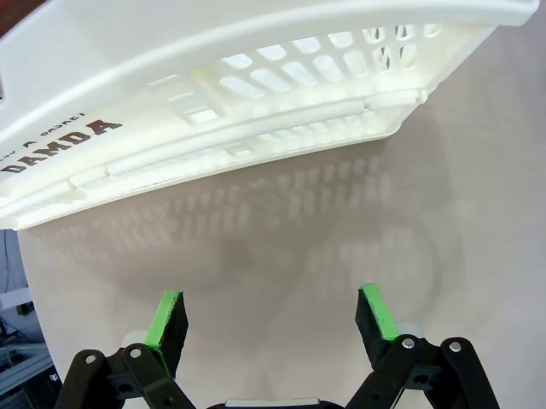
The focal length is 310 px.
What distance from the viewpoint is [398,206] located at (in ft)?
0.704

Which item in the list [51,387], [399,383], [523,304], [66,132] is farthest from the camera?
[51,387]

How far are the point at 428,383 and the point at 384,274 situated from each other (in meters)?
0.132

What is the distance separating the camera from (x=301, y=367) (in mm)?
221

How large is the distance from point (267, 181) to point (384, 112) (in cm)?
10.0

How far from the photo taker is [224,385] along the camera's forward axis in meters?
0.228

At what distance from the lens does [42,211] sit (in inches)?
8.66

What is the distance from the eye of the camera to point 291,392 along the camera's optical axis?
0.222 m

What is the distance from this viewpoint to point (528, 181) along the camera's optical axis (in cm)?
20.1

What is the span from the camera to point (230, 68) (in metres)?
0.091

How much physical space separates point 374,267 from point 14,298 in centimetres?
121.7

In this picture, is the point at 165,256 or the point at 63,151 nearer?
the point at 63,151

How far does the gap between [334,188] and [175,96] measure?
146 millimetres

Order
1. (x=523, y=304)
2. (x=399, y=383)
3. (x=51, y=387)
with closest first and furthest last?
(x=399, y=383) < (x=523, y=304) < (x=51, y=387)

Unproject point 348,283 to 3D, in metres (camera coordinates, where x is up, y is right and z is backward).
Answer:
(-0.054, 0.056, -0.218)

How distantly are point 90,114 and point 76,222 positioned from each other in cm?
19.0

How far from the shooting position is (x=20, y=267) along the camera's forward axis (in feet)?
3.836

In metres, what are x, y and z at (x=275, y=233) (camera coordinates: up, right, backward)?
(-0.018, 0.003, -0.224)

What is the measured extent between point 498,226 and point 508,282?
0.166 ft

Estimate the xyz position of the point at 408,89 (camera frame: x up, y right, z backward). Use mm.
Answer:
(54, 61, -121)

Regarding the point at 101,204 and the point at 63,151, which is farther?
the point at 101,204

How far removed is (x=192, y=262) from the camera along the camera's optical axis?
231mm

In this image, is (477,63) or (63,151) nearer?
(63,151)
